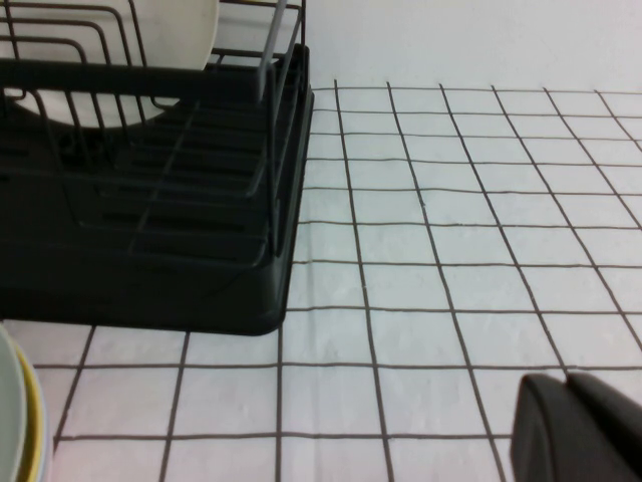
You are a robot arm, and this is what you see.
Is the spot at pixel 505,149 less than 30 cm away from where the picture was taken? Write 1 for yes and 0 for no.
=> 0
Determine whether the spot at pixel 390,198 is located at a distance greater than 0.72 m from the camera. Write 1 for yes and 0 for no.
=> 0
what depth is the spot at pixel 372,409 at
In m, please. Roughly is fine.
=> Close to 0.32 m.
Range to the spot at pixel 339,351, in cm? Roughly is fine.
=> Depth: 34 cm.
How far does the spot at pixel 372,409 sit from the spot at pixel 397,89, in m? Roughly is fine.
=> Around 0.37 m.
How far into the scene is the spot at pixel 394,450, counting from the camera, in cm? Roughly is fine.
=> Around 30 cm.
